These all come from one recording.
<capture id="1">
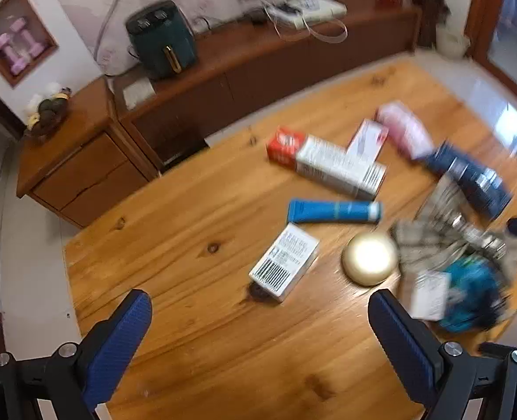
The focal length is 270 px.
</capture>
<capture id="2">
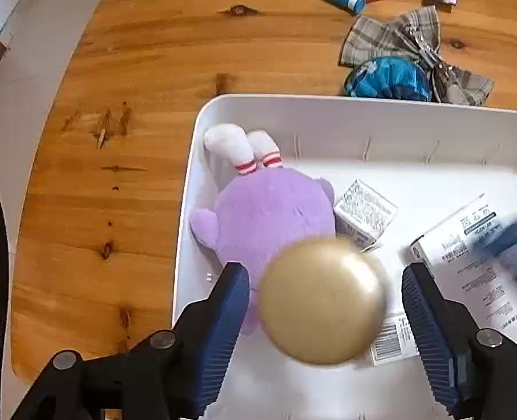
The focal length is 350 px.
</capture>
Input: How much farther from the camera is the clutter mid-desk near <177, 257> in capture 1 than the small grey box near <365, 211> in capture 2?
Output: 4.2 centimetres
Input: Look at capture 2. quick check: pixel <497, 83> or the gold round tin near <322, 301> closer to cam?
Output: the gold round tin near <322, 301>
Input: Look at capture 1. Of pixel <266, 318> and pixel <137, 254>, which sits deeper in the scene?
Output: pixel <137, 254>
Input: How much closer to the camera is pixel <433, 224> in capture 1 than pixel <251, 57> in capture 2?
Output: 8.0 centimetres
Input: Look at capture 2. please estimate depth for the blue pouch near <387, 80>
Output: around 25.8 centimetres
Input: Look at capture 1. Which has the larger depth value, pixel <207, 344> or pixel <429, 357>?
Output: pixel <207, 344>
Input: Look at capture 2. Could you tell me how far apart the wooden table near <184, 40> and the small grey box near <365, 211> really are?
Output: around 25.8 centimetres
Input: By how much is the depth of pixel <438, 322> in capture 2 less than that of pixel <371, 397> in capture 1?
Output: 10.9 centimetres
